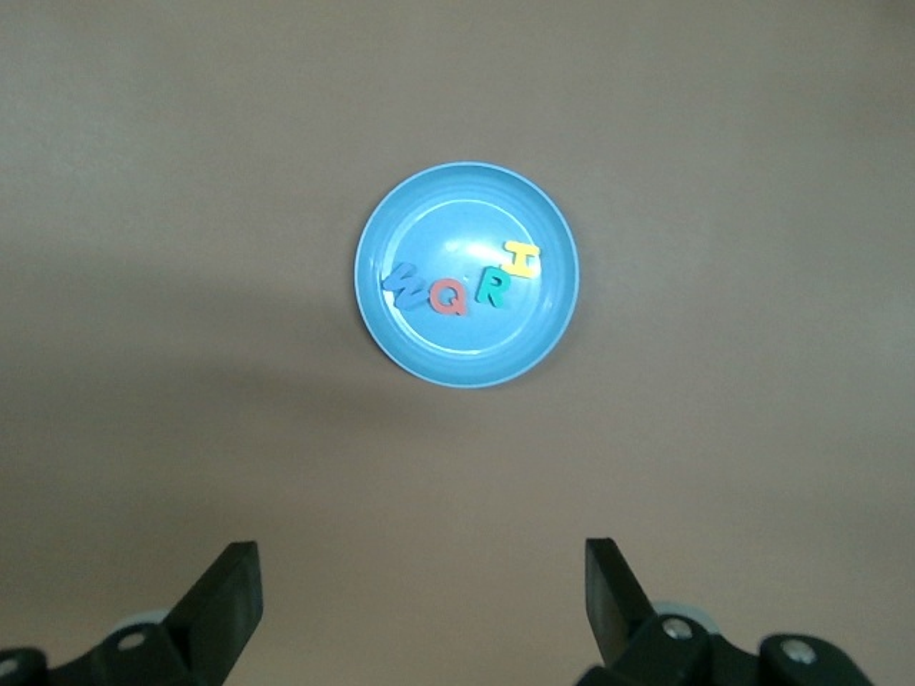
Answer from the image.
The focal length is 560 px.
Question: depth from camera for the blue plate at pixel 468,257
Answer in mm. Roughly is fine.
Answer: 505 millimetres.

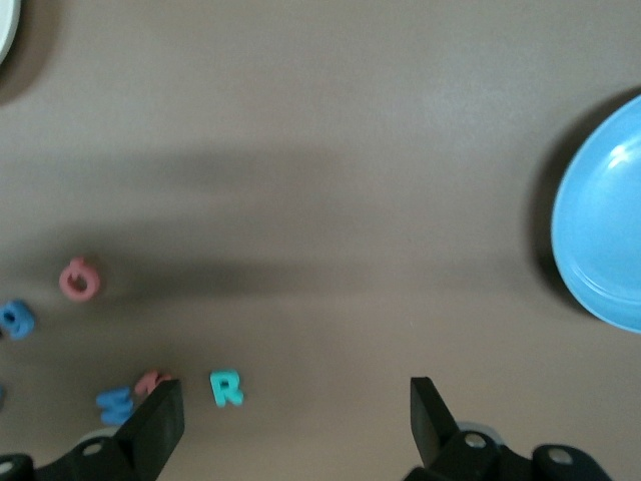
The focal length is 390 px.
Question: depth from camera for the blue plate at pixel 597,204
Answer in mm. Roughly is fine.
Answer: 310 millimetres.

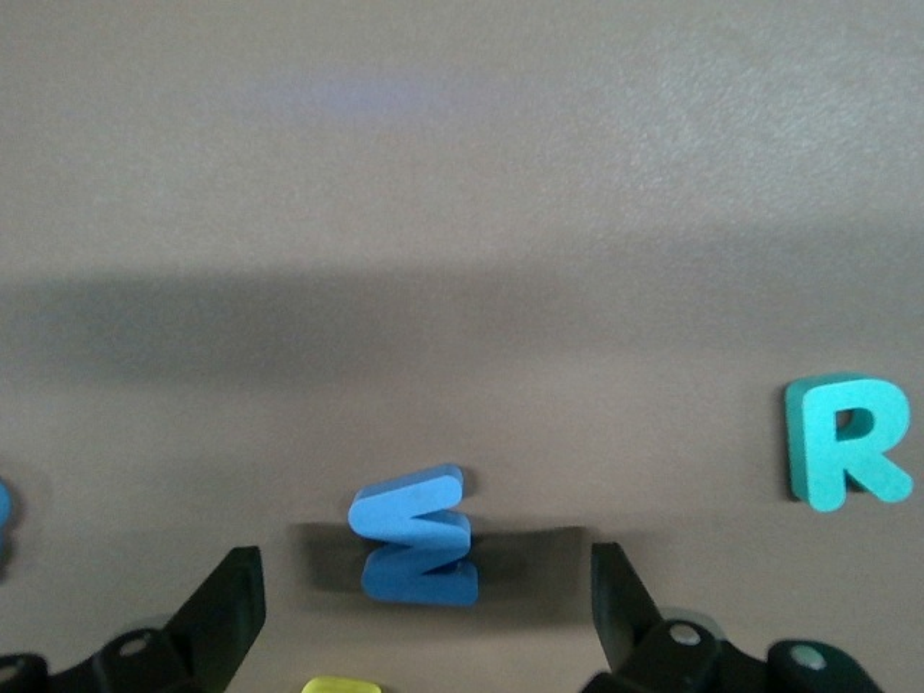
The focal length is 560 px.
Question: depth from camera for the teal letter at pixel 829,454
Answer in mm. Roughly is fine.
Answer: 138 millimetres.

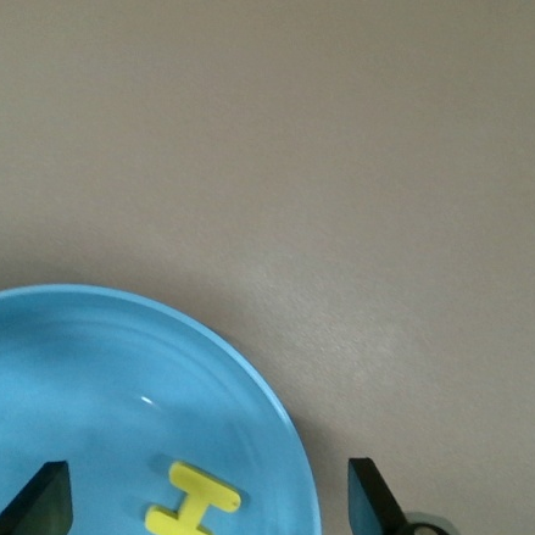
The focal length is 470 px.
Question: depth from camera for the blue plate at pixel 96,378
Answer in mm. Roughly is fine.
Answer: 200 millimetres.

